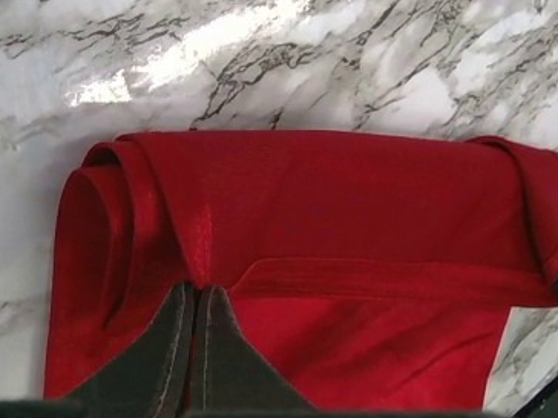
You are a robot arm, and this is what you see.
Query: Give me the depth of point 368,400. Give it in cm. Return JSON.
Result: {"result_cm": 28.8}
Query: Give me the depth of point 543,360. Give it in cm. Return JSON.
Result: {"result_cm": 40.3}
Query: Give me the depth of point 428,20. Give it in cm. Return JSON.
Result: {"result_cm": 22.0}
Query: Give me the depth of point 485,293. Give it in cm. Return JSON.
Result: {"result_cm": 26.1}
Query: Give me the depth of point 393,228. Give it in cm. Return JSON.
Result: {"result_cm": 22.0}
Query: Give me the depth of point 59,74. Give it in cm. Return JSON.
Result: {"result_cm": 14.8}
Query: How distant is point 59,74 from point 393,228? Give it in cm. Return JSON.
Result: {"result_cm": 12.7}
